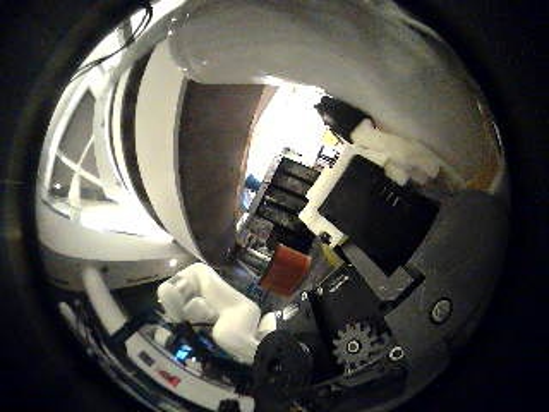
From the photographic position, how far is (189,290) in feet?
0.885

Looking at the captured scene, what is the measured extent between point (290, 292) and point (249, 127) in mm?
3750

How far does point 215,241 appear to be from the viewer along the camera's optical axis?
338.2 centimetres

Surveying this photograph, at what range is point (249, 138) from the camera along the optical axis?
2648 millimetres

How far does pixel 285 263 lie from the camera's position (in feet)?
8.465

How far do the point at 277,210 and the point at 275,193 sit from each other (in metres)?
0.499

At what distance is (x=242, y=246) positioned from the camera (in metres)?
5.248

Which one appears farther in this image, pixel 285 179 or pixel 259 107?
pixel 285 179

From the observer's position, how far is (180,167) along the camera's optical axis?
4.680 feet

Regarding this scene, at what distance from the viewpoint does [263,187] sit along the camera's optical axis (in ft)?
11.671

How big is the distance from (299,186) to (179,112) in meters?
3.262

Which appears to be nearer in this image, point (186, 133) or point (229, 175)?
point (186, 133)

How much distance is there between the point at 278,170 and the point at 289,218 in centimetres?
142.1

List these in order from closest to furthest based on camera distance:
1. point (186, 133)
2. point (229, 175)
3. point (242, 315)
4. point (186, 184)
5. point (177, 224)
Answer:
point (242, 315) → point (186, 133) → point (186, 184) → point (177, 224) → point (229, 175)

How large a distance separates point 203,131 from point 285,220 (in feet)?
9.778

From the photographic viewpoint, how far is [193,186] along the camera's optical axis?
1.798 m

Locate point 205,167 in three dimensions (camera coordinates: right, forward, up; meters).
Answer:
(-1.064, 1.863, 0.554)

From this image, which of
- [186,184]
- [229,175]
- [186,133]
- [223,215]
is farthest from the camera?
[223,215]

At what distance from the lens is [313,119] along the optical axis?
3.670 m

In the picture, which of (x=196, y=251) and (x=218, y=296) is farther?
(x=196, y=251)

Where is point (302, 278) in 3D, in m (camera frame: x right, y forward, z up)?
(0.641, 2.544, -1.649)

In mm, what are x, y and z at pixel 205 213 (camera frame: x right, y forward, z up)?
(-1367, 2438, -220)

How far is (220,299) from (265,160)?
161.46 inches
